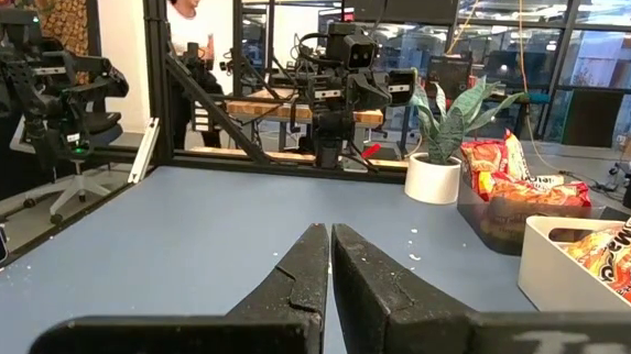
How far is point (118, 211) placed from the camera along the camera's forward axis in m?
0.542

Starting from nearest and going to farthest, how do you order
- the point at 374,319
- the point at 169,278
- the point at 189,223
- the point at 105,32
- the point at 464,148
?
the point at 374,319 → the point at 169,278 → the point at 189,223 → the point at 464,148 → the point at 105,32

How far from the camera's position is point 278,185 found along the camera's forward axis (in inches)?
27.64

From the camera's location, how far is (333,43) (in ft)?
2.030

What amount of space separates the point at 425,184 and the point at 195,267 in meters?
0.431

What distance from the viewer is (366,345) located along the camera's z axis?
0.072 meters

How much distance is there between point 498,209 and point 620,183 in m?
3.789

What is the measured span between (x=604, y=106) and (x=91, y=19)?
495.0cm

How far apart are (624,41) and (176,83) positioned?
4566 millimetres

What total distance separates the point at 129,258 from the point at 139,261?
1.5 centimetres

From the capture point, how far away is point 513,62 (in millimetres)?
3801

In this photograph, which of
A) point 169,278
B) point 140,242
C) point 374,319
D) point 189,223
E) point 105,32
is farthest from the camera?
point 105,32

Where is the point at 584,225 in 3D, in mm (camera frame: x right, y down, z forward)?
(305, 56, 414)

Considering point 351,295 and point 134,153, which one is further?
point 134,153

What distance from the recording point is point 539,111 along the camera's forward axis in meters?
4.005

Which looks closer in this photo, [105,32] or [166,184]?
[166,184]

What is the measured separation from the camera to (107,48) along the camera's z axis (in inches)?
100.86

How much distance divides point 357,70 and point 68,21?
264.7cm

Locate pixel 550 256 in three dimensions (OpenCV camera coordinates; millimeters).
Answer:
(239, 82, 371)

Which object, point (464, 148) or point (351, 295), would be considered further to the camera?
point (464, 148)

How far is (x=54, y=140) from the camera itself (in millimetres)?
760

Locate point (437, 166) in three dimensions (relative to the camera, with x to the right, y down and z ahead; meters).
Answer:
(0.216, -0.018, 0.646)

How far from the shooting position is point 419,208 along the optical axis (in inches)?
24.97
